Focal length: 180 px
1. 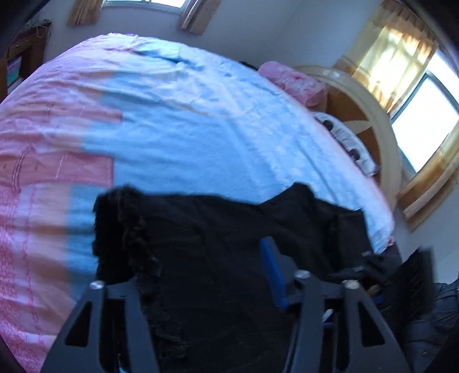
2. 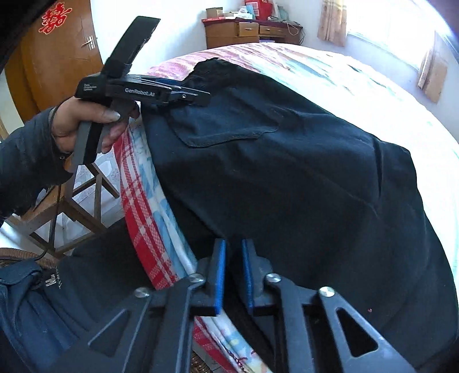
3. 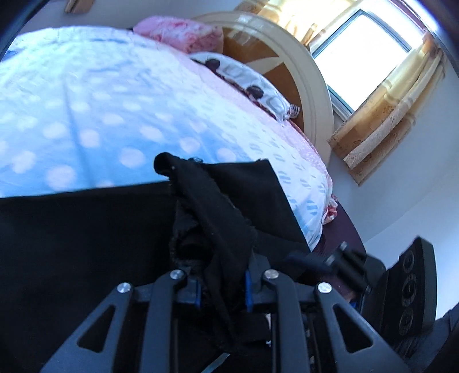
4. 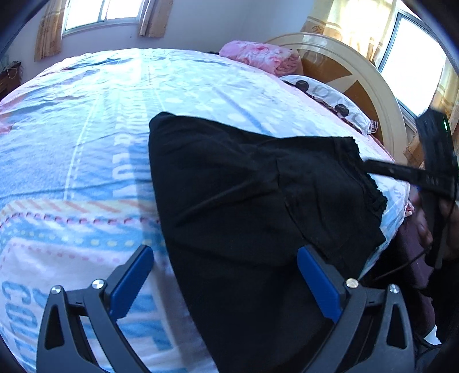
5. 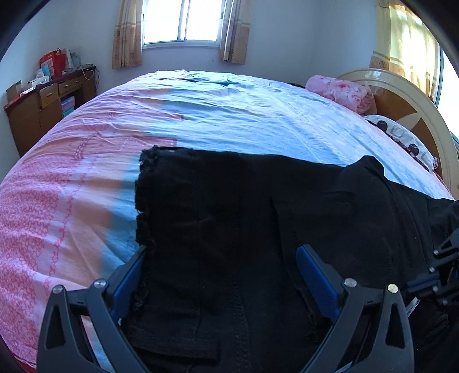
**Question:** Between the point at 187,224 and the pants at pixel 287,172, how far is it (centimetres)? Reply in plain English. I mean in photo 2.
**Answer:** Measured point to point, the pants at pixel 287,172 and the point at 187,224 are 9.2 centimeters apart.

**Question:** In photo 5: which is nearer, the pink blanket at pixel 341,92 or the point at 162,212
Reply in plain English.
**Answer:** Looking at the pink blanket at pixel 341,92 and the point at 162,212, what sits nearer the lens is the point at 162,212.

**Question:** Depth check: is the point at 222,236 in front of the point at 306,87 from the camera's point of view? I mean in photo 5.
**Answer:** Yes

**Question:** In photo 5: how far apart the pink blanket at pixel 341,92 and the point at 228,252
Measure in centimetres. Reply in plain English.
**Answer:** distance from the pink blanket at pixel 341,92 to the point at 228,252 is roughly 150.4 centimeters

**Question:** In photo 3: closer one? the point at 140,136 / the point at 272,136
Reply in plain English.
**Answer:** Of the point at 140,136 and the point at 272,136, nearest the camera position is the point at 140,136.

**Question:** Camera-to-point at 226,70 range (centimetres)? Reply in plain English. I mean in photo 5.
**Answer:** The estimated depth of the point at 226,70 from the camera is 176.9 centimeters.

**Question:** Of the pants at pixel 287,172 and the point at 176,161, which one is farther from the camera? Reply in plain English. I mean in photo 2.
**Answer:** Between the point at 176,161 and the pants at pixel 287,172, the greater distance from the camera belongs to the point at 176,161.

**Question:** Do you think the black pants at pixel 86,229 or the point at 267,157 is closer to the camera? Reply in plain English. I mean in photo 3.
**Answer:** In the comparison between the black pants at pixel 86,229 and the point at 267,157, the closer to the camera is the black pants at pixel 86,229.

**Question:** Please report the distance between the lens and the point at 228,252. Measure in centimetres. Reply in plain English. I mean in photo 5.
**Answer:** The distance from the camera to the point at 228,252 comes out to 10.1 centimeters.

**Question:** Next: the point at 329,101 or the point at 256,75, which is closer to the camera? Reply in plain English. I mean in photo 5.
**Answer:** In the depth comparison of the point at 329,101 and the point at 256,75, the closer one is the point at 329,101.

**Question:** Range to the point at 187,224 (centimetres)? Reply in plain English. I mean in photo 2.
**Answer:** The distance from the camera to the point at 187,224 comes out to 14.7 centimeters.

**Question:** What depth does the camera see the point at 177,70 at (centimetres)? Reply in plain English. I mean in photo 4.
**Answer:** In camera coordinates, the point at 177,70 has a depth of 41.9 centimeters.

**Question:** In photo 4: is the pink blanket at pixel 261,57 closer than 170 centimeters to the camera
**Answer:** Yes

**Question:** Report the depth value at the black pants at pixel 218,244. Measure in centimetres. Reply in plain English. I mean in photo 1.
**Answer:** The z-distance from the camera to the black pants at pixel 218,244 is 16.8 centimeters.

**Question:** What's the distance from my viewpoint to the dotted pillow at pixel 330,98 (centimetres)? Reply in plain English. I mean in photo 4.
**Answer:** In camera coordinates, the dotted pillow at pixel 330,98 has a depth of 70.6 centimeters.

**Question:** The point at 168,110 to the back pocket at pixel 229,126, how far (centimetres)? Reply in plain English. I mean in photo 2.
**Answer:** The real-world distance between the point at 168,110 and the back pocket at pixel 229,126 is approximately 9.5 centimeters.

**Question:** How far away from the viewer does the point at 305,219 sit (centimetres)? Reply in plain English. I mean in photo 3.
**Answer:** The distance from the camera to the point at 305,219 comes out to 26.6 centimeters.

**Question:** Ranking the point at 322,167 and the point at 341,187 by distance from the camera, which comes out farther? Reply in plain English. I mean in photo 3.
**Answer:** Of the point at 322,167 and the point at 341,187, the one sitting further away is the point at 341,187.

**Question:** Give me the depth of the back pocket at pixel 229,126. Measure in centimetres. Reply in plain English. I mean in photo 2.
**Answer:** The estimated depth of the back pocket at pixel 229,126 from the camera is 17.0 centimeters.

